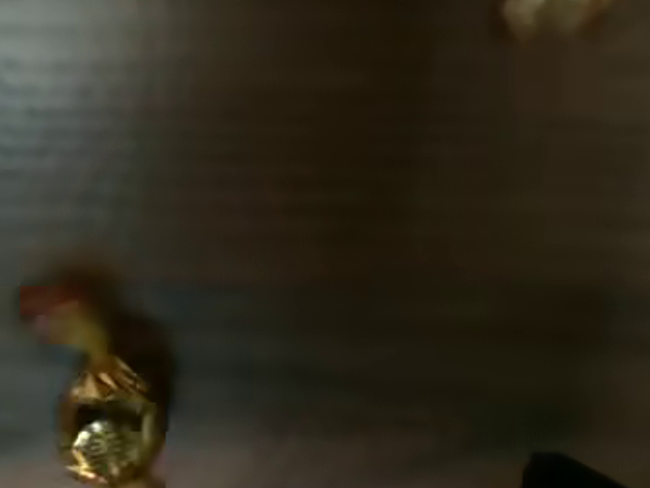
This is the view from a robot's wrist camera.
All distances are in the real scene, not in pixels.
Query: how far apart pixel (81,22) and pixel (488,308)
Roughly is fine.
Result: Looks like 9 cm.
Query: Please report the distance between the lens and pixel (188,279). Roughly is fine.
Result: Maybe 11 cm.
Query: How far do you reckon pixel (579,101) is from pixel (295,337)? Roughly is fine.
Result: That's roughly 7 cm.
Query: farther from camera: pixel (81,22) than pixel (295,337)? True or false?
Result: False
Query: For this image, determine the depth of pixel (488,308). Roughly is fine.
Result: I'd estimate 12 cm.
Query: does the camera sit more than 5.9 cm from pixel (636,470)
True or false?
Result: True
